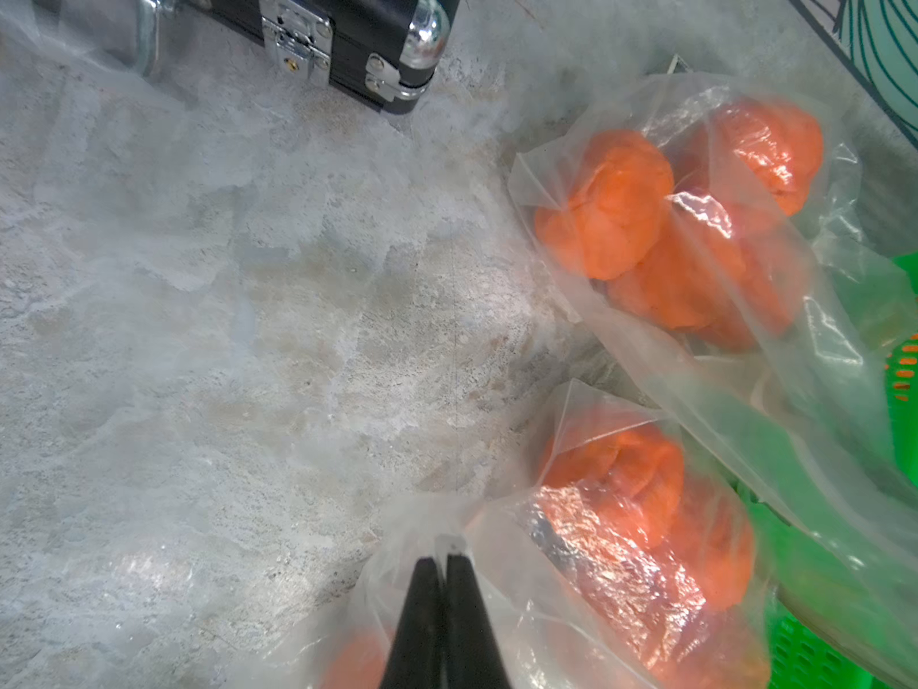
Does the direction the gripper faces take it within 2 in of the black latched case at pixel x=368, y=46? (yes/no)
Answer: no
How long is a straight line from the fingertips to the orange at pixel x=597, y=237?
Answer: roughly 15.0 cm
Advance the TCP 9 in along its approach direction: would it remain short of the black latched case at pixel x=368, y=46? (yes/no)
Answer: no
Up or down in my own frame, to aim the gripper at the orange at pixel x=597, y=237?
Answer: up
